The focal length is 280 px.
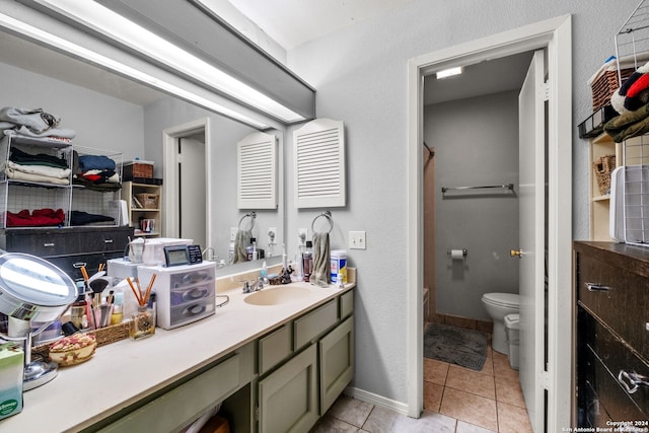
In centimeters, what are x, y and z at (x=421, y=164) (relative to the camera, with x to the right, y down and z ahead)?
(59, -32, 170)

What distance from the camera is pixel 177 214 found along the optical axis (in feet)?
4.73

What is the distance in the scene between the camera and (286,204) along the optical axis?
2.14m

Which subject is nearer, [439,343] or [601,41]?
[601,41]

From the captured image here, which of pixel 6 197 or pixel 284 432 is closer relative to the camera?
pixel 6 197

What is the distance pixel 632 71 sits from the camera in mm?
1042

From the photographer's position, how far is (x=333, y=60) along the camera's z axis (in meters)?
1.95

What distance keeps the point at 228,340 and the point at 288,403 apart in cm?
52

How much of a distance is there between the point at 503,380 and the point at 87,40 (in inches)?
122

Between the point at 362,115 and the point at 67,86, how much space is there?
146 centimetres

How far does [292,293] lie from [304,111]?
1.22 m

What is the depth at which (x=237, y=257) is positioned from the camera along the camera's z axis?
1.81 m

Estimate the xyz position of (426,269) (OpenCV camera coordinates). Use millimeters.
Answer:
(1182, 611, 3221)

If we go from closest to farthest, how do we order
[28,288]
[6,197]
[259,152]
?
1. [28,288]
2. [6,197]
3. [259,152]

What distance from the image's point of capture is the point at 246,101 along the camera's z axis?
173 centimetres

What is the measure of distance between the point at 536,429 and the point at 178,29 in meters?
2.58

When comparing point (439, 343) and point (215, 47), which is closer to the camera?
point (215, 47)

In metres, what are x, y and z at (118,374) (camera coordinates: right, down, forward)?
(-0.58, 0.44, 0.78)

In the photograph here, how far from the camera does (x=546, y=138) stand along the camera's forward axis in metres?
1.48

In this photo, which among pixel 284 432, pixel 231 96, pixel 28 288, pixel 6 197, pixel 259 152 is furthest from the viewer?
pixel 259 152

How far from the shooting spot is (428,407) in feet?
5.82

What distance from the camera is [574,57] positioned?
1.30 metres

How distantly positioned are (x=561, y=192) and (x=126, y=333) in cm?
194
